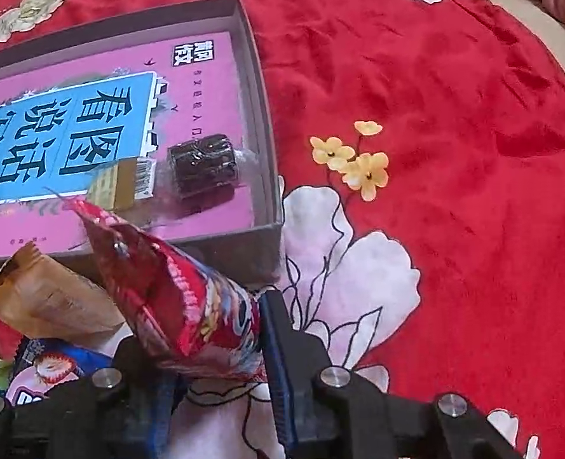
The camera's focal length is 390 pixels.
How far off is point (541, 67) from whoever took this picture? About 251 mm.
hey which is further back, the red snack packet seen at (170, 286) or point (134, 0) Point (134, 0).
